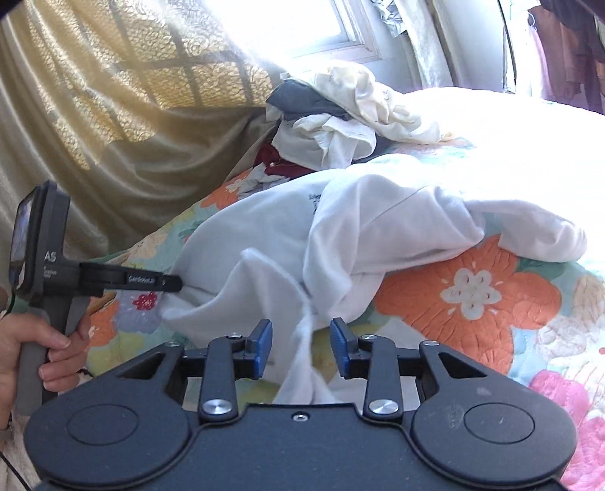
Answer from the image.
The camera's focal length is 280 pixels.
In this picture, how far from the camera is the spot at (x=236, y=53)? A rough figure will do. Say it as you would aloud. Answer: fifty-seven centimetres
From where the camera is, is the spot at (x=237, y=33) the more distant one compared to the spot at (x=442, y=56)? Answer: no
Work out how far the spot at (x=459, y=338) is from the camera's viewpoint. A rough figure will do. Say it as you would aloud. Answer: twenty-one centimetres
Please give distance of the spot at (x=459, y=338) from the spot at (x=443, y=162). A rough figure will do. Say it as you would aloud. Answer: thirty-four centimetres
